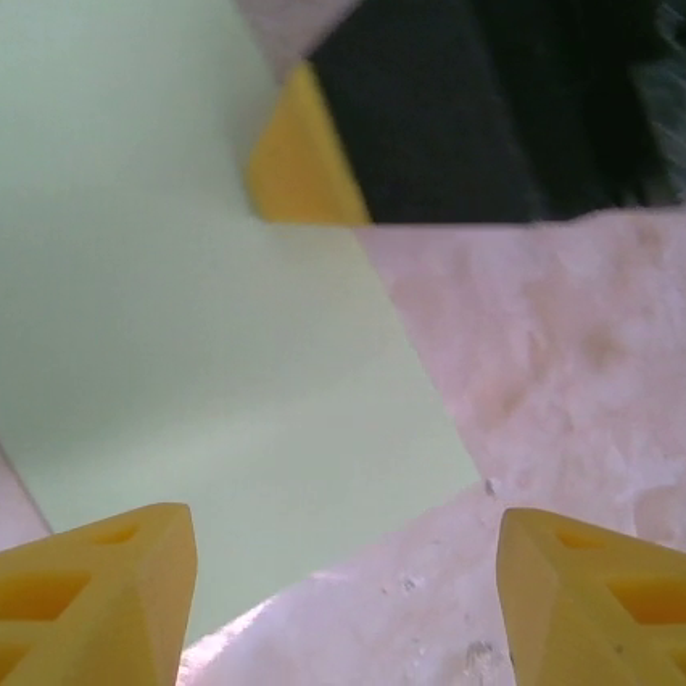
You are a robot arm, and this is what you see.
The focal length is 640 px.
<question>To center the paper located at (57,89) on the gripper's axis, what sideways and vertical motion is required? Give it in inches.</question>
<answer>2.9 inches left / 2.0 inches up</answer>
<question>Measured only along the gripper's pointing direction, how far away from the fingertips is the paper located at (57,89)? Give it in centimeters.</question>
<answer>9.7 centimeters</answer>
